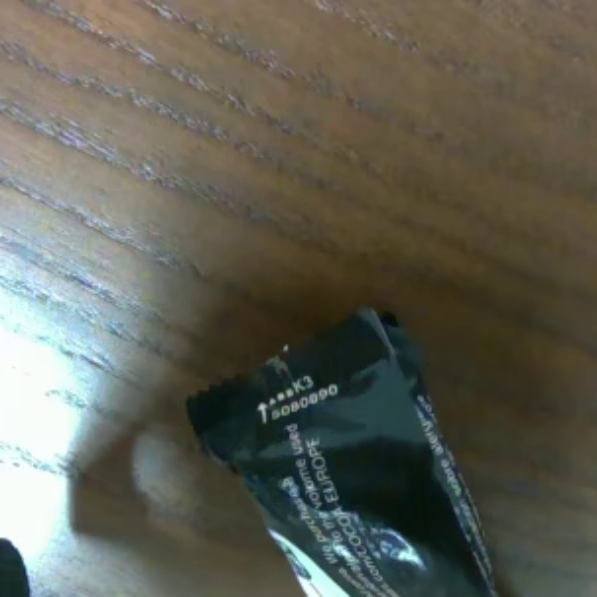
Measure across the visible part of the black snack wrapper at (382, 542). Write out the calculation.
Physical size ≈ 2.9 cm
Endpoints: (302, 584), (470, 498)
Size in the image = √((470 - 302)² + (584 - 498)²) = 189 px
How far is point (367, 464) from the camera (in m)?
0.09
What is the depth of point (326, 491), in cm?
8.7
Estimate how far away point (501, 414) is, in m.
0.11
